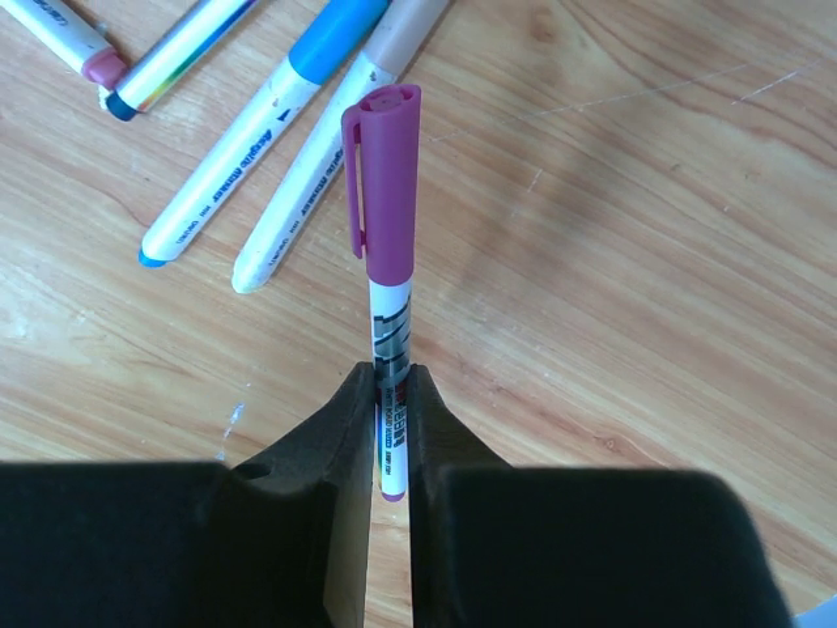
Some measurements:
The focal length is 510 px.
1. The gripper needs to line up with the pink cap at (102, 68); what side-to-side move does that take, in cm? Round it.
left by 9 cm
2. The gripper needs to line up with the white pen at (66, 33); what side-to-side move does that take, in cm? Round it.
left by 10 cm
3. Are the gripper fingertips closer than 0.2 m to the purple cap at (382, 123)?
yes
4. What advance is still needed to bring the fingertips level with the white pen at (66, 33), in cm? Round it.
8 cm
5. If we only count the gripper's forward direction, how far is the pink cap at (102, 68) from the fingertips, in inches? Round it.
3 in
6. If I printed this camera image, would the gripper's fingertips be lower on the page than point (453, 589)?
no
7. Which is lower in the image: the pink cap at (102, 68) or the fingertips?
the fingertips
